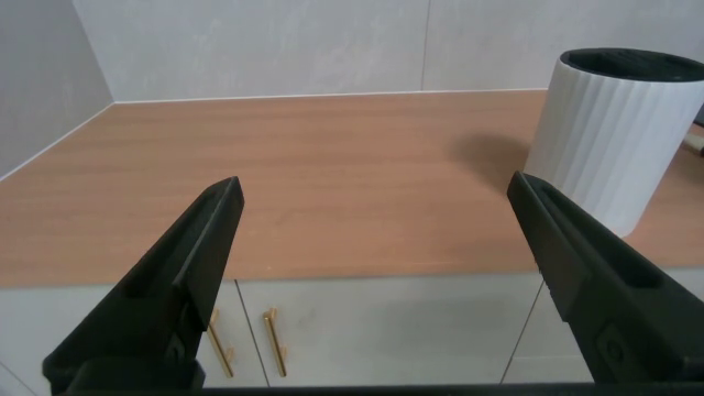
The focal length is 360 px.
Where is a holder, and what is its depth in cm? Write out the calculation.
Pixel: (617, 132)
Opposite edges: (549, 89), (674, 156)
Size in the image = sqrt((674 - 549)**2 + (156 - 89)**2) = 142 px
Real size ~ 15.0 cm
Depth = focal length * real size / size in the image = 360 * 15.0 / 142 = 38.0 cm
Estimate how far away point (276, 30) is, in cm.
80.3
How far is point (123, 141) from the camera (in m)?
0.697
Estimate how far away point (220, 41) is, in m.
0.808
